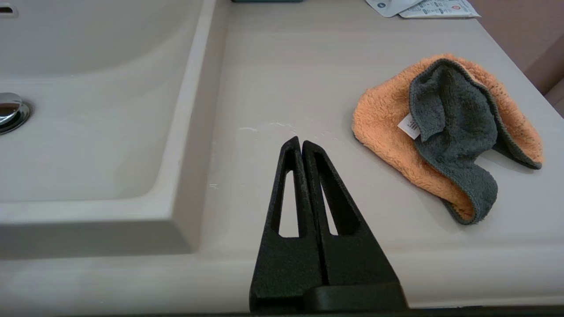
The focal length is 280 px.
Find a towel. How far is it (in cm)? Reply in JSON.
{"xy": [470, 120], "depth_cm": 24.6}
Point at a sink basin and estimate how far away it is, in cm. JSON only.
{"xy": [102, 181], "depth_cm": 28.5}
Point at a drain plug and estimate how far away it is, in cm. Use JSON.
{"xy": [14, 109], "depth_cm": 36.2}
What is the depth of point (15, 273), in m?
0.207
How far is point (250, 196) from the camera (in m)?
0.241
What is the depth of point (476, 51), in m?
0.336
